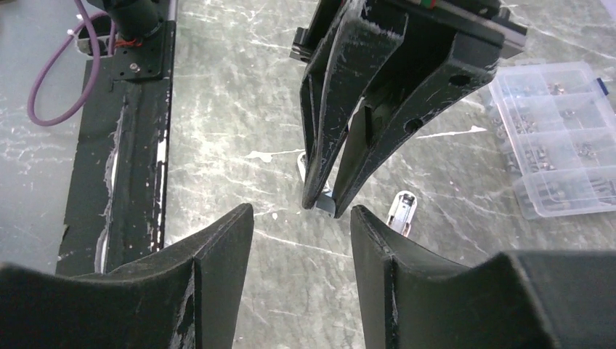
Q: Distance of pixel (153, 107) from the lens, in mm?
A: 444 mm
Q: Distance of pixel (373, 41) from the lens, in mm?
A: 109 mm
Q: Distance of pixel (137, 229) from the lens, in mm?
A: 378 mm
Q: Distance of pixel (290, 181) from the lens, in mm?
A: 403 mm
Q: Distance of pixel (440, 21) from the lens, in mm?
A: 110 mm
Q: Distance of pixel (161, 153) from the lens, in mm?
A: 417 mm
